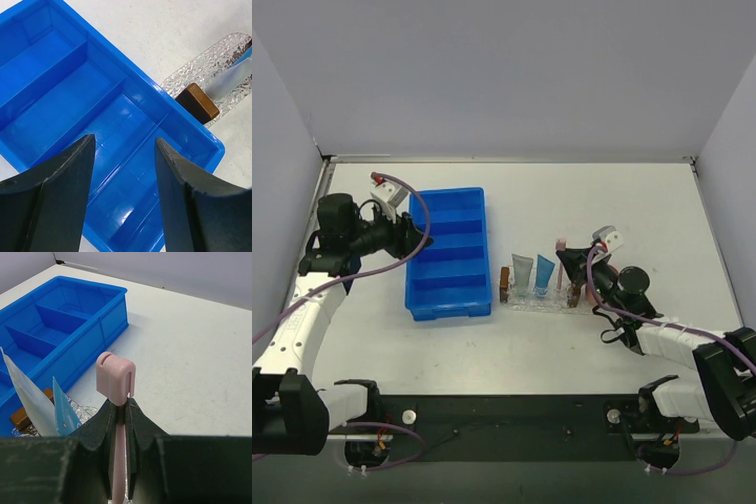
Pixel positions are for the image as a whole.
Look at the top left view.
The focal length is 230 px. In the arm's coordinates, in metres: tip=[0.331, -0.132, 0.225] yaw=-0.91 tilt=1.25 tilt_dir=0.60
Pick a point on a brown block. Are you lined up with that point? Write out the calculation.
Brown block: at (197, 103)
Going straight down, the gripper lands at: (101, 174)
Offset right in the image ~ 0.127 m
Offset up in the image ~ 0.096 m
Image right, in the arm's axes = (cos(yaw), sin(yaw)) = (cos(-0.91), sin(-0.91)) = (0.614, -0.790)
Image up, in the arm's axes = (-sin(yaw), cos(yaw)) = (0.790, 0.614)
Move = offset right * image right + offset up * image up = 0.127 * (0.614, -0.790) + 0.096 * (0.790, 0.614) = (0.154, -0.041) m
Goal = tip + move = (0.331, -0.132) + (0.154, -0.041) = (0.485, -0.173) m
Length of the move = sqrt(0.154**2 + (-0.041)**2) = 0.159 m
Lined up (within 0.02 m)? 0.159 >= 0.02, so no
